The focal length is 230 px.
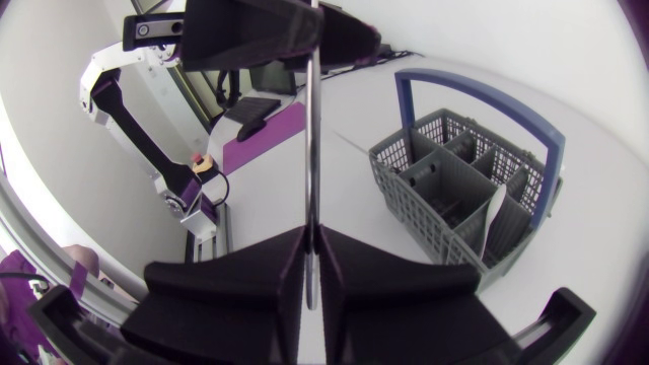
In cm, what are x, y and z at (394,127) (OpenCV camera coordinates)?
(19.1, -10.4, 52.4)

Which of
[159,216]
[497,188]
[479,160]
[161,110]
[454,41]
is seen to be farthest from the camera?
[161,110]

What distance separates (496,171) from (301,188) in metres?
0.373

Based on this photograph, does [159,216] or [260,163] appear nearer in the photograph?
[260,163]

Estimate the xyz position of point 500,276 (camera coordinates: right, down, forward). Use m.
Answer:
(0.236, 0.135, 0.200)

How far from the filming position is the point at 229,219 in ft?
1.649

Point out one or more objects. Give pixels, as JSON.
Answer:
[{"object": "knife", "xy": [311, 152]}]

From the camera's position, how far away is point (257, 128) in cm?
81.0

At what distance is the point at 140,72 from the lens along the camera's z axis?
1.952 metres

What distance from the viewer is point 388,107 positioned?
23.73 inches

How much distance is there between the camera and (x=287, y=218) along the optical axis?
441 mm

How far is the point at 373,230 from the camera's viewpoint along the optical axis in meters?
0.346

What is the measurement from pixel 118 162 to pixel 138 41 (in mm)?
1932

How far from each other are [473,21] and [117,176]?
7.346 feet

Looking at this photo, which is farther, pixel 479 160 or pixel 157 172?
pixel 157 172

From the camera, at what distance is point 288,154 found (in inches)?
24.31

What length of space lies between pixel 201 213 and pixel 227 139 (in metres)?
0.552

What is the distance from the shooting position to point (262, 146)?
2.347 feet
